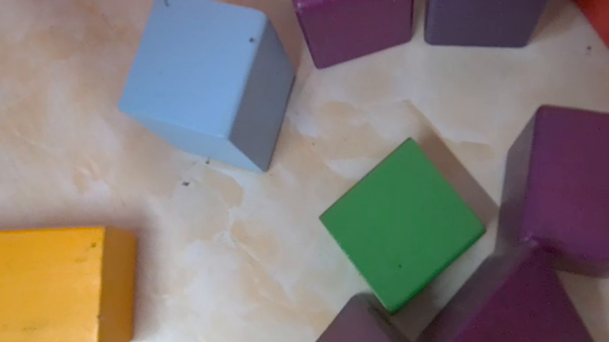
Q: is the green block at column 402, row 223 over 4 cm wide
Return JSON.
A: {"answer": false}
Q: Estimate the camera's range to the green block at column 402, row 223. Use centimeters. Return JSON.
A: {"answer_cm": 11.0}
